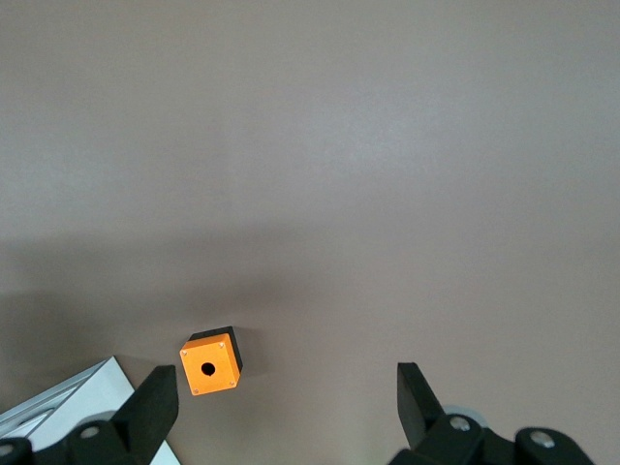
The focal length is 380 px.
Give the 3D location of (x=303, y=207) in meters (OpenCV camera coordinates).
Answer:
(-0.014, -0.042, 0.596)

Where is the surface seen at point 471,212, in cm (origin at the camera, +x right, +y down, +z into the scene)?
(25.4, -3.4, 59.8)

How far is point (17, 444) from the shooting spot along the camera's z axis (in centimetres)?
9.8

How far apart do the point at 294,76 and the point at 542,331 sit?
58.6 centimetres

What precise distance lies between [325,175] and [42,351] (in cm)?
56.4

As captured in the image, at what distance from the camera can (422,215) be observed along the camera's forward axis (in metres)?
0.60

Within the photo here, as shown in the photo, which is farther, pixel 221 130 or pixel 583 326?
pixel 583 326

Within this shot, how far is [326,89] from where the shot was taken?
0.57 metres

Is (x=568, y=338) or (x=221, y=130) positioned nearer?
(x=221, y=130)

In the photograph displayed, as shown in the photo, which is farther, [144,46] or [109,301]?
[109,301]

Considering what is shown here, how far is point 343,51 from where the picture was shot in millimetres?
560

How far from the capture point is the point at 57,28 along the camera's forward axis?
21.80 inches

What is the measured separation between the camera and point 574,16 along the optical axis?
553mm

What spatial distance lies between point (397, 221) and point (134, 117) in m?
0.44

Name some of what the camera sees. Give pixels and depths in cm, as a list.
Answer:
- orange cube (211, 361): 56.9 cm

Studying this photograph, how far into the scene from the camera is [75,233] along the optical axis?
601 mm

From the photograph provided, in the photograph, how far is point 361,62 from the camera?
0.56 m

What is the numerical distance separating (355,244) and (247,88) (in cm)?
29.4
